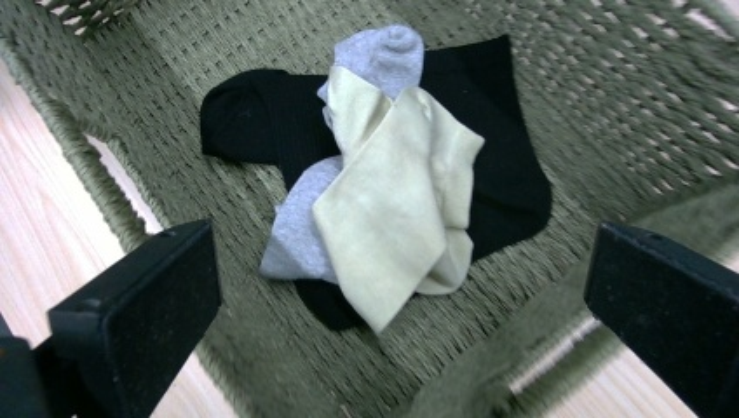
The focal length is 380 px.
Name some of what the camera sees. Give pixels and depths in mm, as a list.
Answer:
- grey sock (379, 53): 267 mm
- cream sock (396, 204): 228 mm

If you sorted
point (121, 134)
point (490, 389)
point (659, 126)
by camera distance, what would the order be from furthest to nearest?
point (121, 134), point (659, 126), point (490, 389)

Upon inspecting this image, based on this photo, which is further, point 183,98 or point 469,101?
point 183,98

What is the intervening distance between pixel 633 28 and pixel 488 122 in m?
0.10

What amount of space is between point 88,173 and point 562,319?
23.0 centimetres

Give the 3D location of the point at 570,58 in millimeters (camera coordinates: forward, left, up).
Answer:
(236, -128, 95)

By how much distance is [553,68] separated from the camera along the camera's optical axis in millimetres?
255

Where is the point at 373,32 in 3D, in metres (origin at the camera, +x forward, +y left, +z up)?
(0.272, -0.004, 0.128)

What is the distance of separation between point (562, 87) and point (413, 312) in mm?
185

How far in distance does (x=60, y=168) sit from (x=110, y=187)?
18.4cm

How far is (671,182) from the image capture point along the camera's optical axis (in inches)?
9.05

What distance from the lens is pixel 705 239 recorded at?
0.509ft

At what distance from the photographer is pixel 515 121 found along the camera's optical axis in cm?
26.9

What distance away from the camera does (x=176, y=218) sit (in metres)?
0.22

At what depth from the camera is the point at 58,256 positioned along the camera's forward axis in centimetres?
28.3

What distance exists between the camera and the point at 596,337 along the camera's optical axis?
14.8cm

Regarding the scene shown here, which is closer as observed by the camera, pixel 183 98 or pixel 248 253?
pixel 248 253

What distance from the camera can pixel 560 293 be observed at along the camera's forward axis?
221 millimetres
